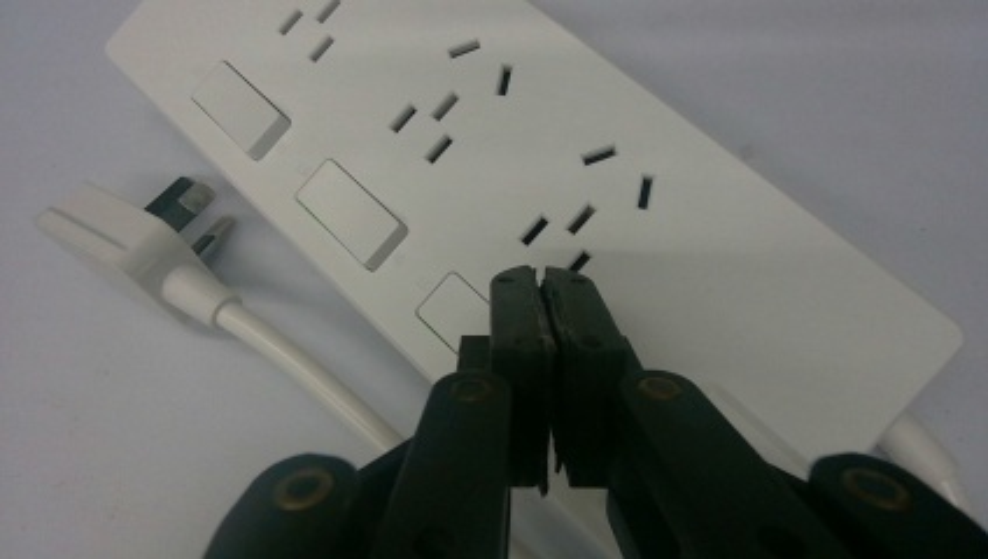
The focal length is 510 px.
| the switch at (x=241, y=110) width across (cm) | 1.3 |
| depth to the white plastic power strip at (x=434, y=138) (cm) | 12.4 |
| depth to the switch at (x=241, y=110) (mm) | 132 |
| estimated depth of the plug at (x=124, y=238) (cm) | 12.3 |
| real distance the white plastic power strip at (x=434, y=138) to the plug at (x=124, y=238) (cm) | 8.0 |
